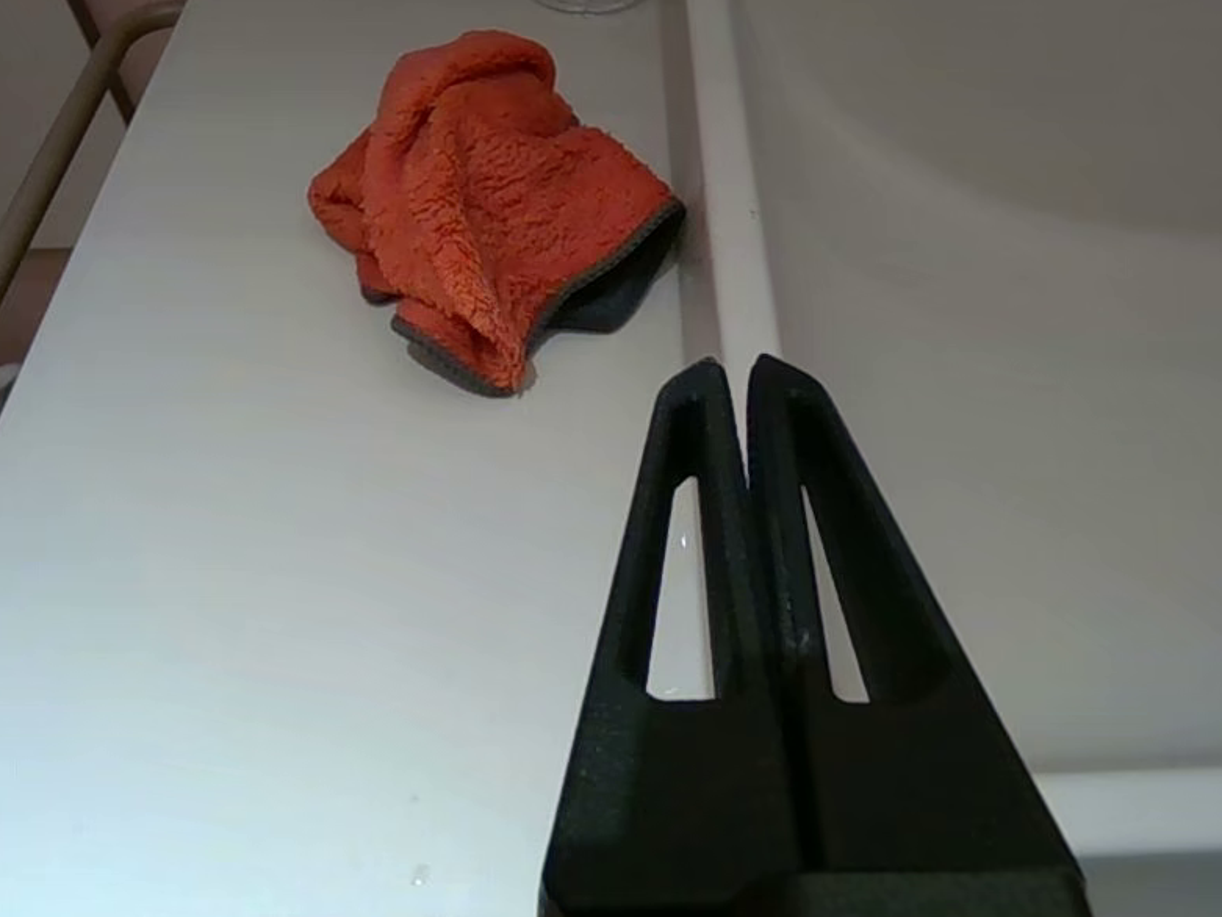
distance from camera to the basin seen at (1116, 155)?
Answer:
~449 mm.
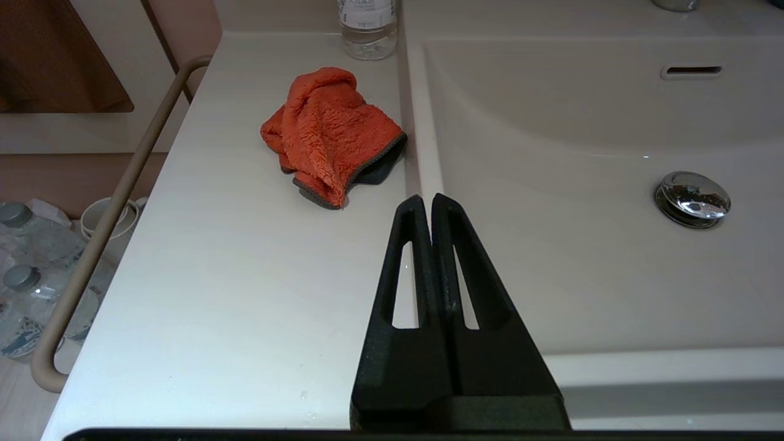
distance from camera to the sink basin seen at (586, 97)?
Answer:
~440 mm.
